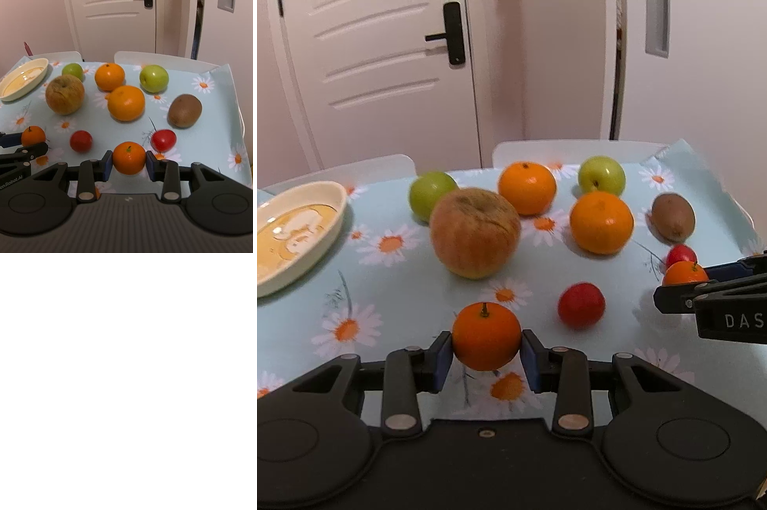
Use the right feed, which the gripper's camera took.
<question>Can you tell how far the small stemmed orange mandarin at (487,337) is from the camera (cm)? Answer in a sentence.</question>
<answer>From the lens, the small stemmed orange mandarin at (487,337) is about 13.5 cm away.</answer>
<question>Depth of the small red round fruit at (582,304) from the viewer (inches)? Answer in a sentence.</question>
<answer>The estimated depth of the small red round fruit at (582,304) from the camera is 7.4 in.</answer>
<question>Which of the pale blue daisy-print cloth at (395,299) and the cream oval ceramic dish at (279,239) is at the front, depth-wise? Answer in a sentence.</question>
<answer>Of the pale blue daisy-print cloth at (395,299) and the cream oval ceramic dish at (279,239), the shallower in depth is the pale blue daisy-print cloth.</answer>
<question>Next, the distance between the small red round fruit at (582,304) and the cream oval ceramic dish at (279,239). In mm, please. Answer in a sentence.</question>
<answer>From the small red round fruit at (582,304) to the cream oval ceramic dish at (279,239) it is 353 mm.</answer>
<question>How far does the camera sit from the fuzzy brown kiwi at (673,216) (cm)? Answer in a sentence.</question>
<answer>From where the picture was taken, the fuzzy brown kiwi at (673,216) is about 25.5 cm away.</answer>
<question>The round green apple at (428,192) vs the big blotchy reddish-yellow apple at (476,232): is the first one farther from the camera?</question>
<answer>Yes</answer>
